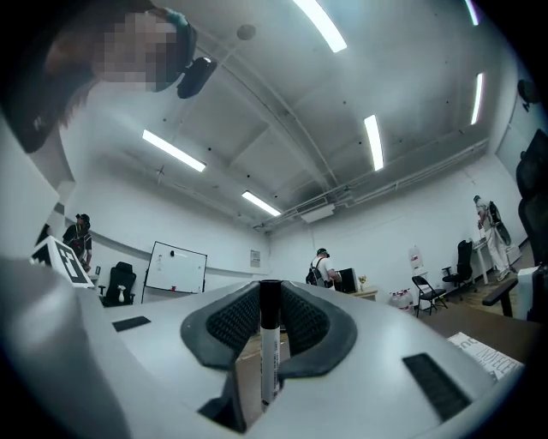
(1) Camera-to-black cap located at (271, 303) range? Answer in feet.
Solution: 0.3
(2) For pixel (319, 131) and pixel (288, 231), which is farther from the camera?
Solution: pixel (288, 231)
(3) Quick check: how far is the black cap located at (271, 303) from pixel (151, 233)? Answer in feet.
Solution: 10.8
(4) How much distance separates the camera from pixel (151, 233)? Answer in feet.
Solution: 7.1
